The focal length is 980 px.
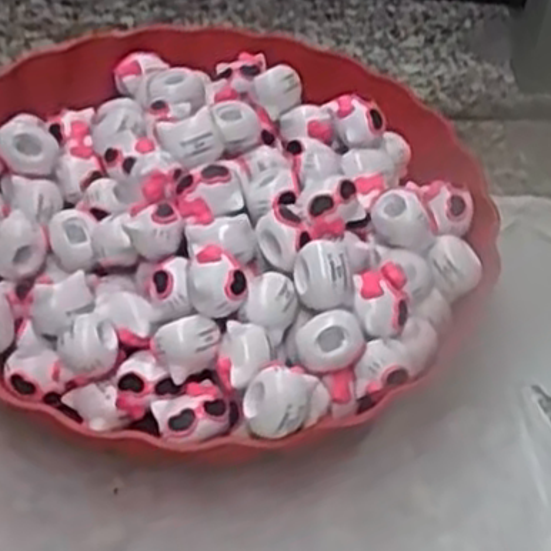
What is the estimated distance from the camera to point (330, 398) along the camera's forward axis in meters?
0.361

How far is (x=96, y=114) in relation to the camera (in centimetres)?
47.4

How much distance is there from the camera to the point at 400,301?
37.6 centimetres

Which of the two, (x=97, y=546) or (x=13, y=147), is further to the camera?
(x=13, y=147)

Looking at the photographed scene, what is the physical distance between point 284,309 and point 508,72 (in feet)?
0.903

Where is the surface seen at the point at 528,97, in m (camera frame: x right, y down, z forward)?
(0.146, -0.102, 0.558)

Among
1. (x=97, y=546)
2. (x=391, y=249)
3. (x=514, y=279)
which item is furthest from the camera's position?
(x=514, y=279)

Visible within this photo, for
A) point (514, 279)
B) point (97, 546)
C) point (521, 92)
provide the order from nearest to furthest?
point (97, 546)
point (514, 279)
point (521, 92)

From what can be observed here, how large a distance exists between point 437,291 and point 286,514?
0.111 meters

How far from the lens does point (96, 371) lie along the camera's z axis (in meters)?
0.373

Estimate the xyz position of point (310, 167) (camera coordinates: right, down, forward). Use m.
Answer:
(0.015, -0.045, 0.410)

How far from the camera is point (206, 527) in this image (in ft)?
1.184

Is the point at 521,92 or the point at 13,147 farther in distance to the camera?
the point at 521,92

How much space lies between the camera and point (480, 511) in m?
0.372

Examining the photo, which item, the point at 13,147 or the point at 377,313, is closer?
the point at 377,313

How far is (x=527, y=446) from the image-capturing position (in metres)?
0.393

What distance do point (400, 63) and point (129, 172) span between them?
218 mm

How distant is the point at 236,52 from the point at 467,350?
0.197 meters

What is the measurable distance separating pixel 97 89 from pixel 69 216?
93mm

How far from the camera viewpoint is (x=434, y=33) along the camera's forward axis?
23.24 inches

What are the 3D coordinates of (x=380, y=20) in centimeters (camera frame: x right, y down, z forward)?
(6.4, -15.3, 59.5)

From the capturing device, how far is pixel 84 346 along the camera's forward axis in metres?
0.371
